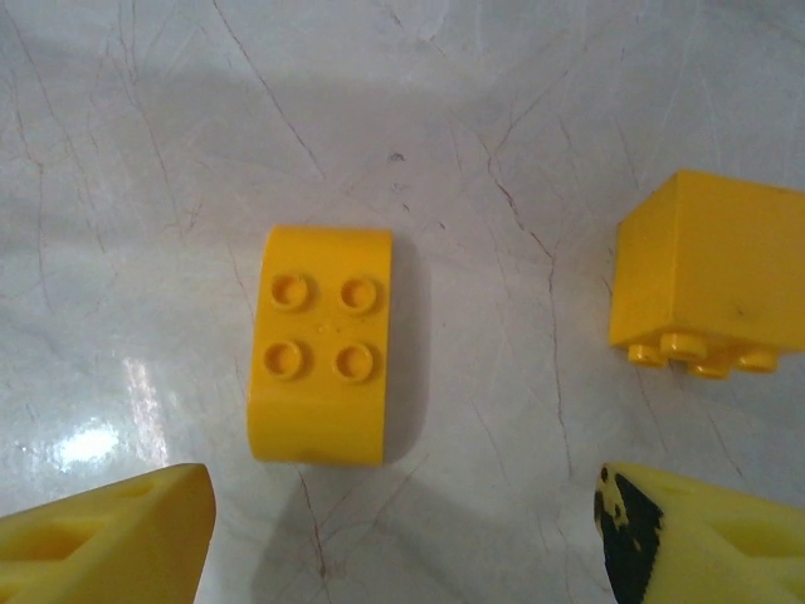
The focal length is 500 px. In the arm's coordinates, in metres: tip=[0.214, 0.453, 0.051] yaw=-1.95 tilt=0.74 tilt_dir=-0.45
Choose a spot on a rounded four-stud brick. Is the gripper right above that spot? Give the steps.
Rounded four-stud brick: at (321, 363)
Where the gripper would land: (394, 478)
Offset right in the image ≈ -0.018 m
Offset up in the image ≈ 0.027 m
Image right, in the arm's axes = (cos(yaw), sin(yaw)) = (cos(-1.95), sin(-1.95)) = (-0.370, -0.929)
Image up, in the arm's axes = (-sin(yaw), cos(yaw)) = (0.929, -0.370)
Move = offset right × image right + offset up × image up = -0.018 × (-0.370, -0.929) + 0.027 × (0.929, -0.370) = (0.032, 0.007) m
Target = tip + move = (0.214, 0.453) + (0.032, 0.007) = (0.246, 0.460) m
Length of the move = √(0.032² + 0.007²) = 0.033 m
Lined up (within 0.02 m)? 0.033 ≥ 0.02, so no
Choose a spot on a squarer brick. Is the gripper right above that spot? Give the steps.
Squarer brick: at (711, 269)
Where the gripper would land: (394, 478)
Offset right in the image ≈ 0.069 m
Offset up in the image ≈ 0.046 m
Image right, in the arm's axes = (cos(yaw), sin(yaw)) = (cos(-1.95), sin(-1.95)) = (-0.370, -0.929)
Image up, in the arm's axes = (-sin(yaw), cos(yaw)) = (0.929, -0.370)
Move = offset right × image right + offset up × image up = 0.069 × (-0.370, -0.929) + 0.046 × (0.929, -0.370) = (0.017, -0.081) m
Target = tip + move = (0.214, 0.453) + (0.017, -0.081) = (0.231, 0.372) m
Length of the move = √(0.017² + (-0.081)²) = 0.083 m
Lined up (within 0.02 m)? 0.083 ≥ 0.02, so no
